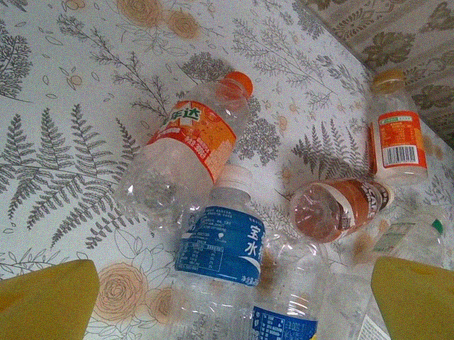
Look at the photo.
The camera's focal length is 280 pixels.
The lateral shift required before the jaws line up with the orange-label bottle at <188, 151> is 2.9cm left.
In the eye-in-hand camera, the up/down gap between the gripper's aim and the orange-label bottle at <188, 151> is 0.4cm up.
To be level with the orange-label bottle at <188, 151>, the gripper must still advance 9.8cm.
